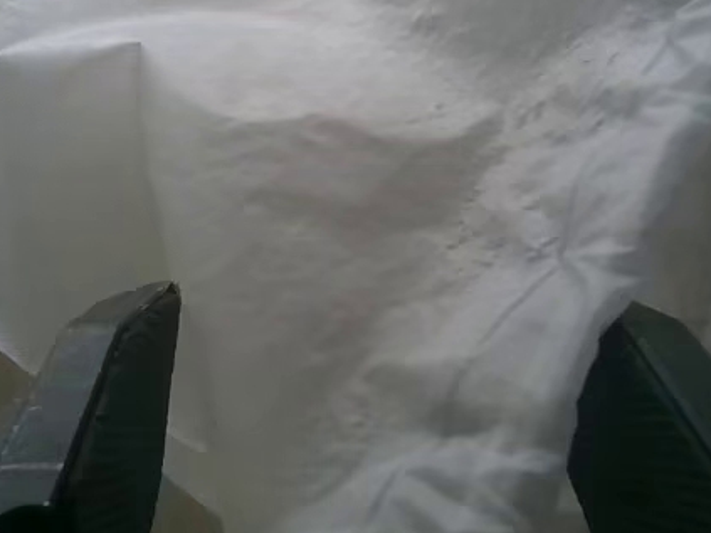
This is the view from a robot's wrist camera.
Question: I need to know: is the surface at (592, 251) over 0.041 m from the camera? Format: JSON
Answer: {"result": true}

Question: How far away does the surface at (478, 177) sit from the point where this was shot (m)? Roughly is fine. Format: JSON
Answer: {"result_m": 0.10}

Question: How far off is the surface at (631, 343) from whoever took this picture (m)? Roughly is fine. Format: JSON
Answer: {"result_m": 0.07}

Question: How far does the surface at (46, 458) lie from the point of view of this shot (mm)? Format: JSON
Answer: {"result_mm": 59}

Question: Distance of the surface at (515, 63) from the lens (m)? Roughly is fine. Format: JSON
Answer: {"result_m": 0.11}

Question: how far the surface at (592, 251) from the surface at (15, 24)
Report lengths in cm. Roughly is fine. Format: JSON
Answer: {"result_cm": 12}

